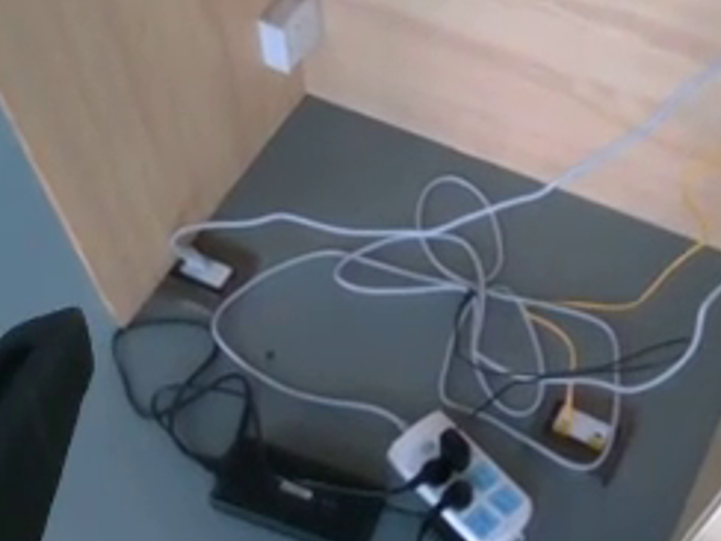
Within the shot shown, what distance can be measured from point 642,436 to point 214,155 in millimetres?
610

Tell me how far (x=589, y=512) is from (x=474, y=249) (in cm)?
35.4

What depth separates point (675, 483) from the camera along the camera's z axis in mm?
1065

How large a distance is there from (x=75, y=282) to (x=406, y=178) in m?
0.434

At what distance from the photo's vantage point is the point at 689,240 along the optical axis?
47.79 inches

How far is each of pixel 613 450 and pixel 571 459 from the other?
49 millimetres

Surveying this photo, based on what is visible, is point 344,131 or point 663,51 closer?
point 663,51

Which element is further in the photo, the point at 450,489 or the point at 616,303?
the point at 616,303

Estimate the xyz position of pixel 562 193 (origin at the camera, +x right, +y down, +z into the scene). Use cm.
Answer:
(26.0, -9.6, 126.0)

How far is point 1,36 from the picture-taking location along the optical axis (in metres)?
0.880

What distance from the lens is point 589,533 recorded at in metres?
1.041

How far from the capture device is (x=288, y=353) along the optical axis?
116.6 cm

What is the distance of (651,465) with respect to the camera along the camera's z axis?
107.7cm

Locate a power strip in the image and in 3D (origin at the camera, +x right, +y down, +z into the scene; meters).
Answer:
(462, 489), at (0.114, 0.240, 1.057)

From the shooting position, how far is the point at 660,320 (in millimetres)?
1160

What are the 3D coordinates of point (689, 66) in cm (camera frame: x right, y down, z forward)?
(34.8, -21.2, 104.7)

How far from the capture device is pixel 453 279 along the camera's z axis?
120.0cm
